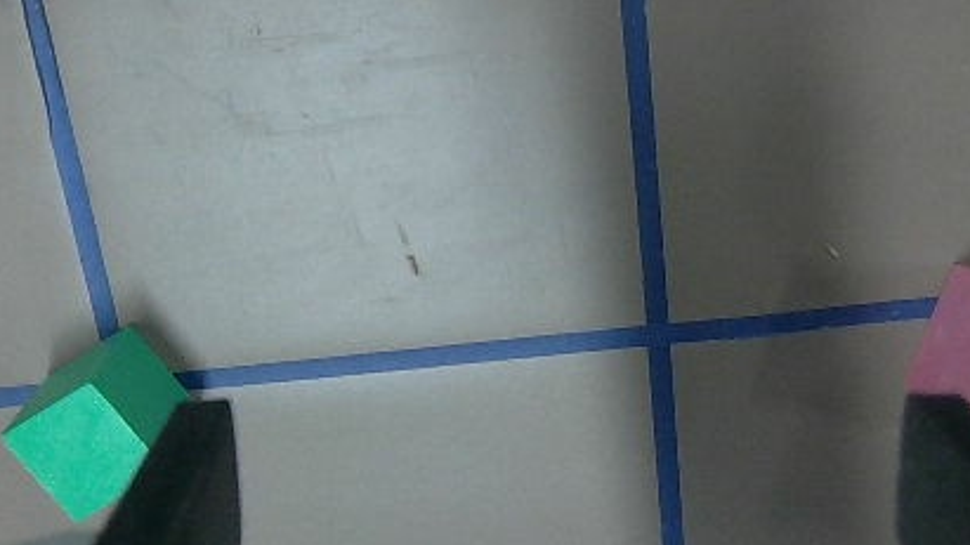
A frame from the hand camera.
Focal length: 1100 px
> Is the green cube inside 80 cm of the manipulator's finger tips? (Y/N)
Y
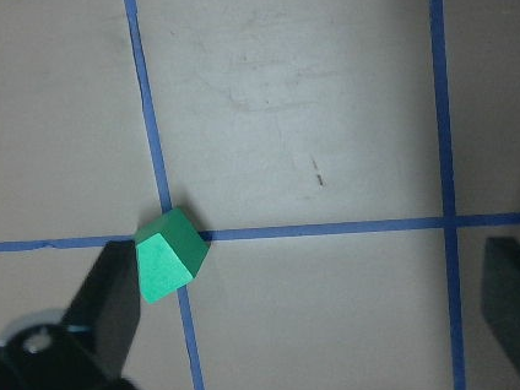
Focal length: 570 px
> Is the green cube inside 40 cm of the manipulator's finger tips? (Y/N)
Y
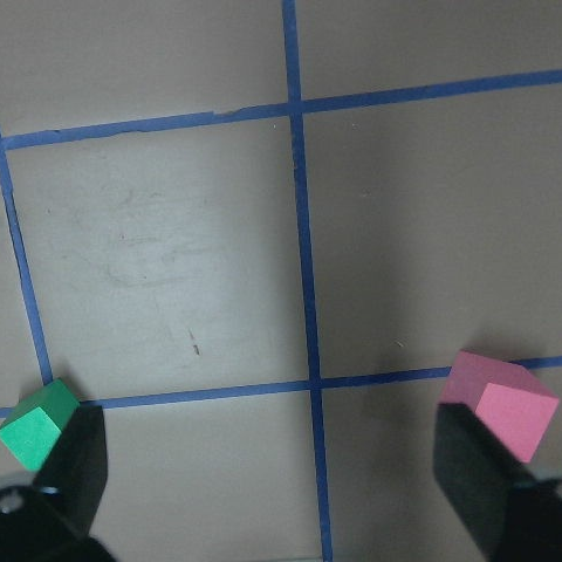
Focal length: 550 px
> Is the green cube inside 20 cm of the manipulator's finger tips? (Y/N)
N
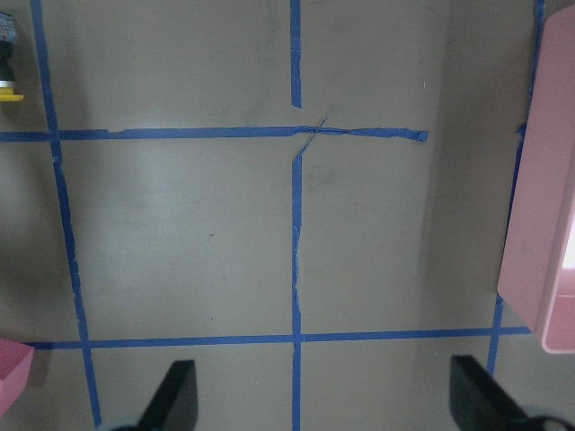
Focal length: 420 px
> Is the yellow cap inside 60 cm of the manipulator's finger tips? (Y/N)
Y
